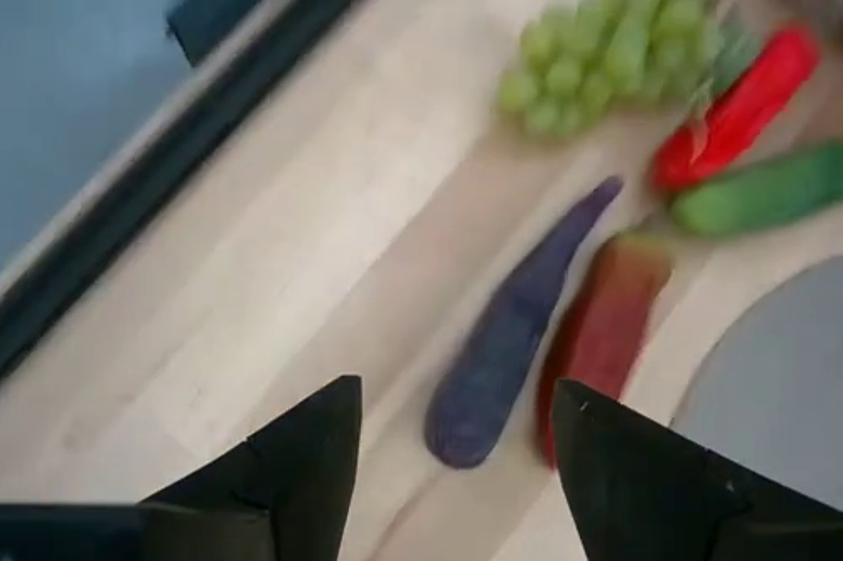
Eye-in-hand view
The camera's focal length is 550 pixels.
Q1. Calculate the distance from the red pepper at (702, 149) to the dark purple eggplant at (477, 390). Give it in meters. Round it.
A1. Looks like 0.17 m.

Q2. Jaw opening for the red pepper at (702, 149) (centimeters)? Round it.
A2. About 3 cm, judging by the image.

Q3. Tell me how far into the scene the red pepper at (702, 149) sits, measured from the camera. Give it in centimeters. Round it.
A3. 28 cm from the camera.

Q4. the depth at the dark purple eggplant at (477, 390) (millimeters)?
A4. About 246 mm from the camera.

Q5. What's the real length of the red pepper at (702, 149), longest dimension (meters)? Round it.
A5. My estimate is 0.11 m.

